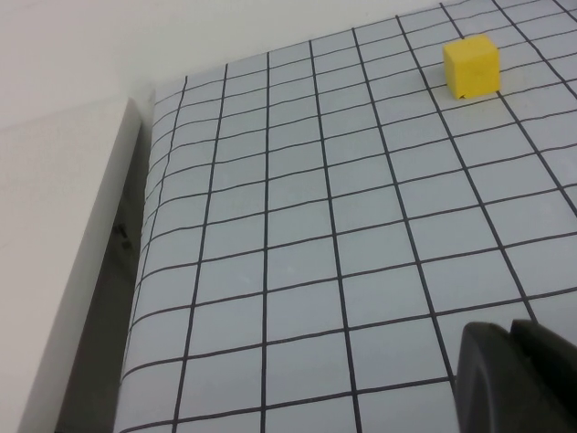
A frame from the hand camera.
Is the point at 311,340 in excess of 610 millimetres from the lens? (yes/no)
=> no
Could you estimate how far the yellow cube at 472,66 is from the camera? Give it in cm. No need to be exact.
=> roughly 44 centimetres
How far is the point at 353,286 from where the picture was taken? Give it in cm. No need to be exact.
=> roughly 34 centimetres
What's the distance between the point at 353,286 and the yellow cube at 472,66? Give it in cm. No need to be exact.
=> roughly 22 centimetres
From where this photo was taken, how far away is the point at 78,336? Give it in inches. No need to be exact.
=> roughly 16 inches
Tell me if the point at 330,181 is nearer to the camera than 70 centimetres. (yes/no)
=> yes
